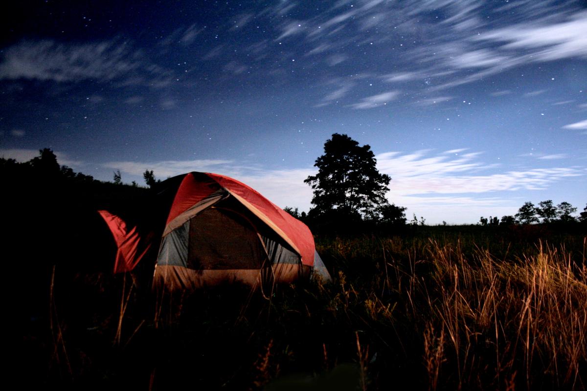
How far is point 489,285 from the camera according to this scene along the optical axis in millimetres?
4191

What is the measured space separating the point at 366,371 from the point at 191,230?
3616 millimetres

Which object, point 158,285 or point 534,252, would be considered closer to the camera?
point 158,285

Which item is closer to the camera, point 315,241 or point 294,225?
point 294,225

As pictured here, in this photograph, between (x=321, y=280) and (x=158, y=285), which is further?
(x=321, y=280)

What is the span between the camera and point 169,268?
14.3 feet

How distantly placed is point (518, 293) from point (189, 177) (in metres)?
5.06

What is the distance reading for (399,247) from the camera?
7.51m

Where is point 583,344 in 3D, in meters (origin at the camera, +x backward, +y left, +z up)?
(-2.45, -2.67, -1.37)

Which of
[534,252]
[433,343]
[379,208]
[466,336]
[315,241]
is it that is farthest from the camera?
[379,208]

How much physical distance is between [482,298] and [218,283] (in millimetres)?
4099

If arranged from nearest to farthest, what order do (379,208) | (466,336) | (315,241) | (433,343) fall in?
(433,343) < (466,336) < (315,241) < (379,208)

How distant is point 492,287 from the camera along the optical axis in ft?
10.5

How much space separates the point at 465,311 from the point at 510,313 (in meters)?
0.71

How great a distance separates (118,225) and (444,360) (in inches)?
182

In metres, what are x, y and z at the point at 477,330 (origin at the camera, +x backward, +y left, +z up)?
(-2.99, -2.07, -1.52)

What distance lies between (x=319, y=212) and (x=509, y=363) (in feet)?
65.1

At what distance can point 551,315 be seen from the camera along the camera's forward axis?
9.85 ft

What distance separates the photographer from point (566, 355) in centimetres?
237

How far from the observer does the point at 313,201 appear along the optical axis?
22844 millimetres

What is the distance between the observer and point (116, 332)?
113 inches

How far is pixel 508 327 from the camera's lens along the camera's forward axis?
10.3 ft

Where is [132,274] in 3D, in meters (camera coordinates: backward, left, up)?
(-4.05, 2.45, -1.21)
